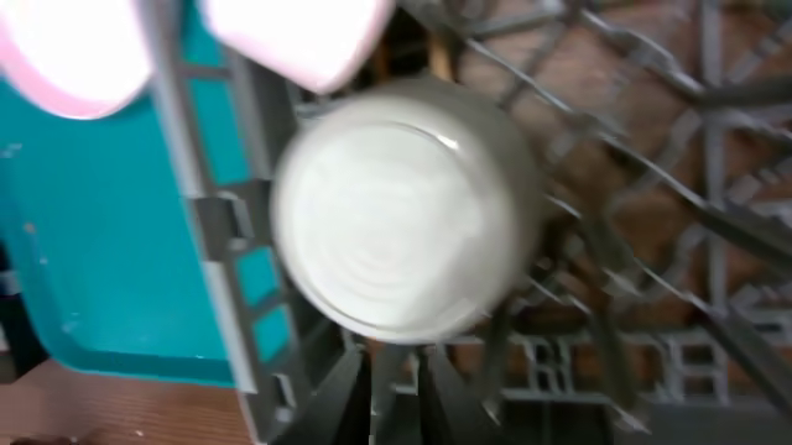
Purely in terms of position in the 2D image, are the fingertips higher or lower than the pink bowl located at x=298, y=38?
The fingertips are lower in the 2D image.
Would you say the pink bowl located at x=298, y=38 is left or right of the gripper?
Should be left.
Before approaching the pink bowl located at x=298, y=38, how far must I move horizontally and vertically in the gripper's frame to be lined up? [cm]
Move 3.4 centimetres to the left and 7.1 centimetres up.
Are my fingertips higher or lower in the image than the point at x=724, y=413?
The fingertips are higher in the image.
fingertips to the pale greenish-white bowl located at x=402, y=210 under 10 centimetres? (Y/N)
Y
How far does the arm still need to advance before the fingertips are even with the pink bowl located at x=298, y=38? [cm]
8.6 centimetres in the pointing direction.
